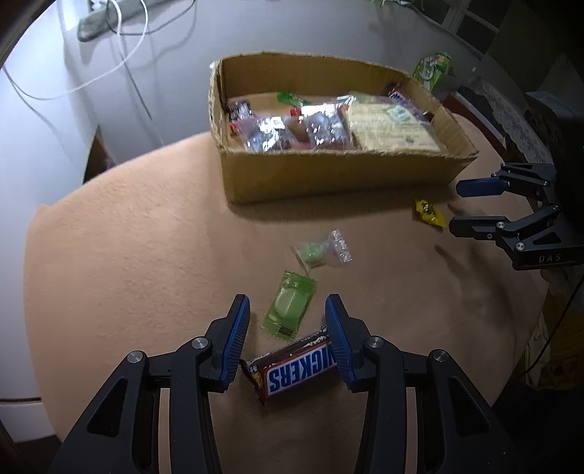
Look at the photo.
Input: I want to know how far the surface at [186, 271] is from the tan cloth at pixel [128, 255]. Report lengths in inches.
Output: 2.2
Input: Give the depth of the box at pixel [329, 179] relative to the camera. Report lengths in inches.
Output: 6.1
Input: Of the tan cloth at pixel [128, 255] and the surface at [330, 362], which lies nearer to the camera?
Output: surface at [330, 362]
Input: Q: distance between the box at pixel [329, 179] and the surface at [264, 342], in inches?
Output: 4.7
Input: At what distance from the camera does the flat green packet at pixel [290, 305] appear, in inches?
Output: 5.7
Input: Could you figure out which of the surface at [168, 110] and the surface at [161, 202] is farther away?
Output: surface at [168, 110]
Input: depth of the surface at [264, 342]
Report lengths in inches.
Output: 5.3
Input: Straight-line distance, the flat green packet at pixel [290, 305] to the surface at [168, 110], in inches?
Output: 24.2
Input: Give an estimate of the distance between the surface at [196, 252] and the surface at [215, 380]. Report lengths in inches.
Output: 4.2
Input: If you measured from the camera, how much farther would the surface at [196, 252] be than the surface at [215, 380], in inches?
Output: 3.5
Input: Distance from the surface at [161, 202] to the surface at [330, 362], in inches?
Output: 6.9
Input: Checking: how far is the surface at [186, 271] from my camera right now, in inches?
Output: 5.8
